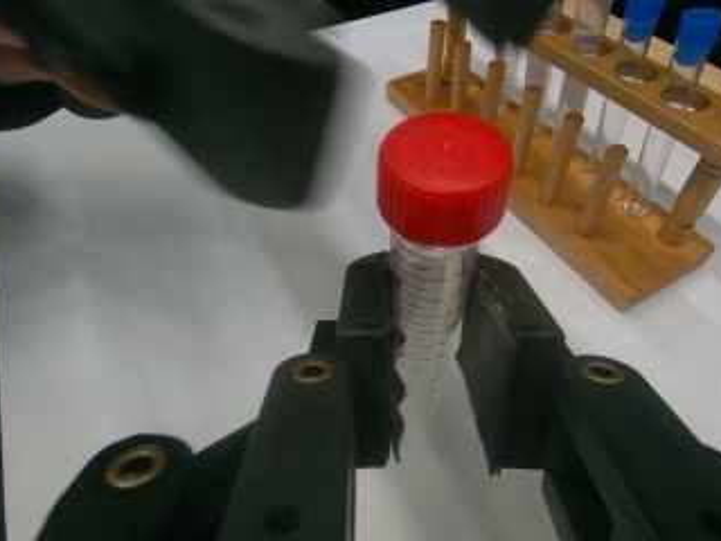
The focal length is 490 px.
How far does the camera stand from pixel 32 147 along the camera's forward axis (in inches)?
14.21

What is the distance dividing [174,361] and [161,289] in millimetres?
49

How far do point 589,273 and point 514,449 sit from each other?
0.206 meters

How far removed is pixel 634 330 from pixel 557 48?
15.6cm

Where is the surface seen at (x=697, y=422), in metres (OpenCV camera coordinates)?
(0.151, 0.068, 0.211)

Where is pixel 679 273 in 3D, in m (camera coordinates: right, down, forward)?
(0.169, 0.002, 0.252)

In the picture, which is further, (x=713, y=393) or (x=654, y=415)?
(x=713, y=393)

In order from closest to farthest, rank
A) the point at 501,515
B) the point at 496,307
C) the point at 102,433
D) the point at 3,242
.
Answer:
the point at 496,307, the point at 501,515, the point at 102,433, the point at 3,242

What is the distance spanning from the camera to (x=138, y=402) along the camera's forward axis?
22.9 cm

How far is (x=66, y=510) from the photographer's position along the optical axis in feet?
0.168

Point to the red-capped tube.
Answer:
(440,226)

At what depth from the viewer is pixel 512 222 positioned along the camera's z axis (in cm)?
29.6

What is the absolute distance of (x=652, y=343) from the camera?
238 millimetres

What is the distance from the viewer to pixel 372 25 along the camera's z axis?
0.477m

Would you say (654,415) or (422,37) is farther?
(422,37)

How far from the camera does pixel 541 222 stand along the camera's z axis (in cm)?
27.8

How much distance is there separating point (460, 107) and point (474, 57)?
12.6 cm

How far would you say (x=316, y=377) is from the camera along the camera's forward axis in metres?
0.070
